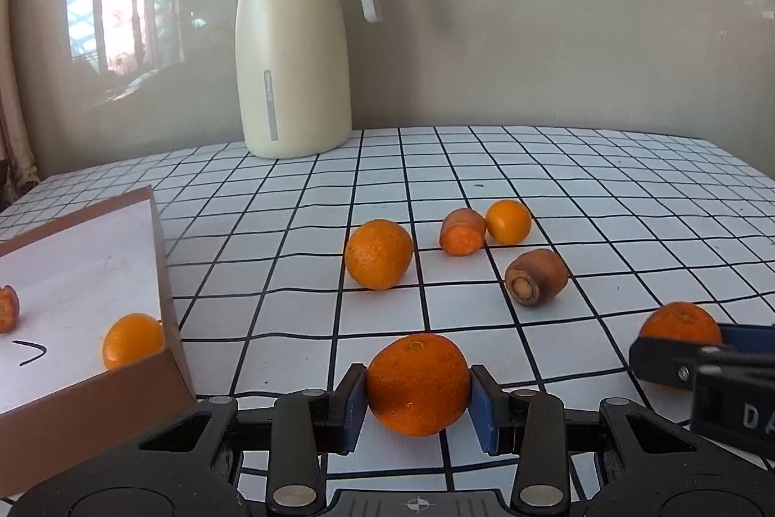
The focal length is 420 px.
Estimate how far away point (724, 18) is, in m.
0.479
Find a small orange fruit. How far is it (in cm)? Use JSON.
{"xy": [417, 381], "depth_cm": 13.0}
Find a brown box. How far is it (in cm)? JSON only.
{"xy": [89, 282], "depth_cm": 24.6}
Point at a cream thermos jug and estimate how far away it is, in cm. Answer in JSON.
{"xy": [289, 30], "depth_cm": 37.5}
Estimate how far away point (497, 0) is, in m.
0.485
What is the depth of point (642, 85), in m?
0.554
